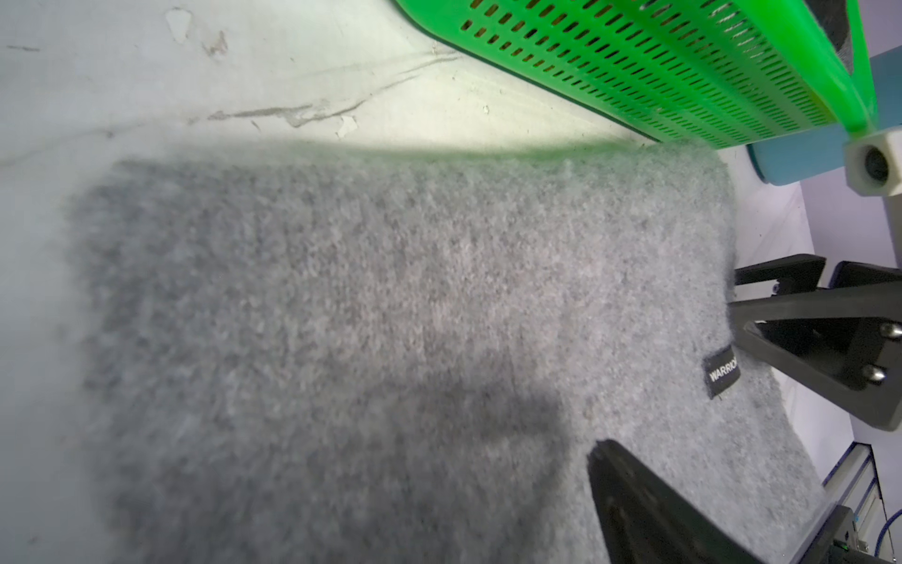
In the wrist camera image, pointing straight at the green basket at 719,71 requires the gripper to move up.
The forward offset of the black label at 721,369 from the gripper's fingertips along the gripper's axis is 7.7 centimeters.
The camera depth at the green basket at 719,71 is 15.3 centimeters.
